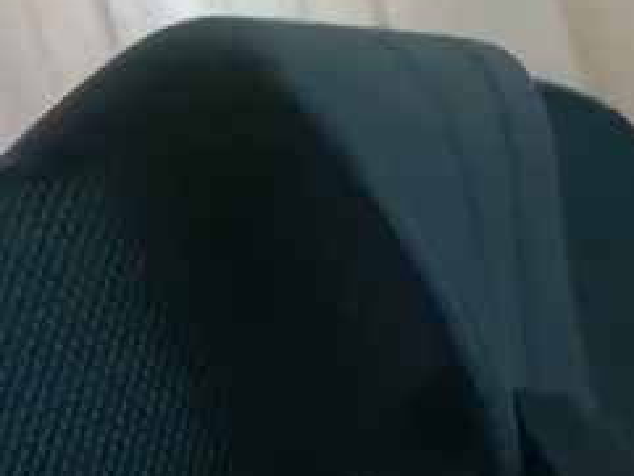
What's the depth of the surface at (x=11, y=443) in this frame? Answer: 12.0 centimeters
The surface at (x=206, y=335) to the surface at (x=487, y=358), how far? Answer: 4.6 centimeters
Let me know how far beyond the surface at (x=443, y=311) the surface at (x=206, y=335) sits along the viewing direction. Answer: 2.2 centimeters
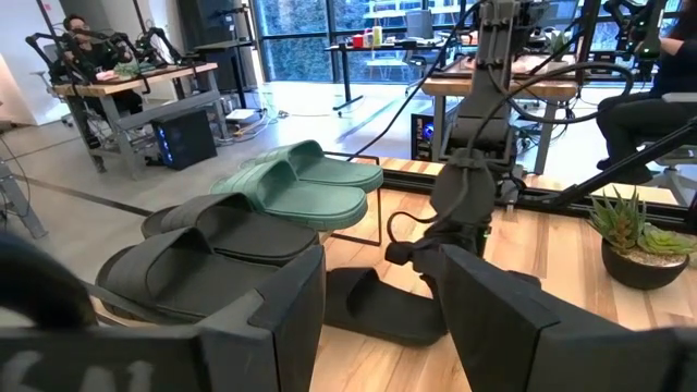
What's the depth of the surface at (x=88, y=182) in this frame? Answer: 324.6 centimeters
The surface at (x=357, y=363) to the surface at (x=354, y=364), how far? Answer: 0.5 centimeters
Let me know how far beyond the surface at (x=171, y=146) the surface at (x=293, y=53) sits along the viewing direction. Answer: 196.7 centimeters
